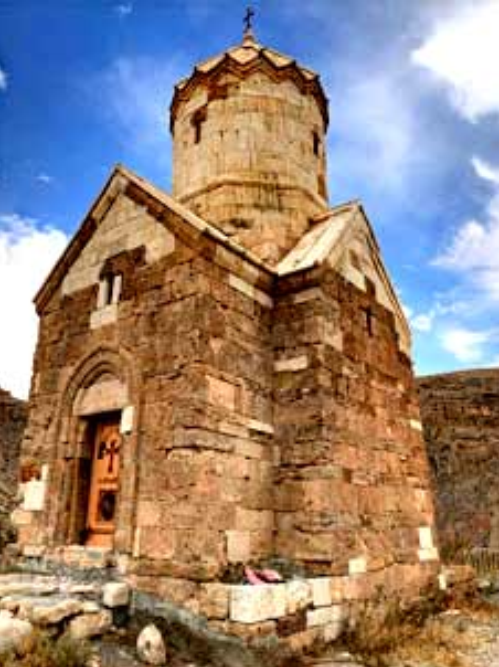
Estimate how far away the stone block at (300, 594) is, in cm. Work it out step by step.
Edges: (294, 579), (294, 612)
Physical span ≈ 32.4 cm
Apparent span = 612 − 579 = 33 px
Focal length ≈ 550 px
Distance = focal length × physical span ÷ apparent span = 550 × 32.4 ÷ 33 = 540.0 cm
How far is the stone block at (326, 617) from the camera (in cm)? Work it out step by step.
Edges: (306, 619), (342, 613)
Physical span ≈ 37.6 cm
Apparent span = √((342 − 306)² + (619 − 613)²) = 36 px
Distance = focal length × physical span ÷ apparent span = 550 × 37.6 ÷ 36 = 574.4 cm
